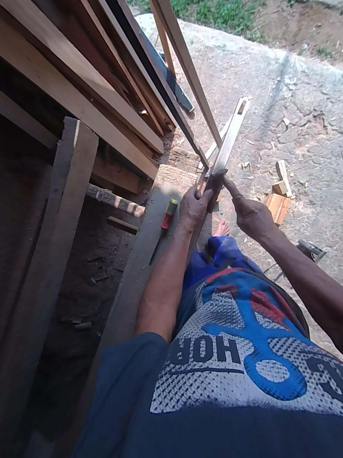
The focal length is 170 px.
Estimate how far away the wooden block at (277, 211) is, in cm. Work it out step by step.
Edges: (286, 197), (276, 224)
True span across the line of sight ≈ 21.0 cm
Span in the image = √((286 − 276)² + (224 − 197)²) = 29 px
Distance = focal length × true span ÷ span in the image = 170 × 21.0 ÷ 29 = 123.1 cm
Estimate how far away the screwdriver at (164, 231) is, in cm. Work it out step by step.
Edges: (173, 198), (151, 264)
True span across the line of sight ≈ 24.1 cm
Span in the image = √((173 − 151)² + (264 − 198)²) = 70 px
Distance = focal length × true span ÷ span in the image = 170 × 24.1 ÷ 70 = 58.5 cm
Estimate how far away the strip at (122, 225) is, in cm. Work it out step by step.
Edges: (106, 219), (137, 231)
True span across the line of sight ≈ 15.6 cm
Span in the image = √((137 − 106)² + (231 − 219)²) = 33 px
Distance = focal length × true span ÷ span in the image = 170 × 15.6 ÷ 33 = 80.4 cm
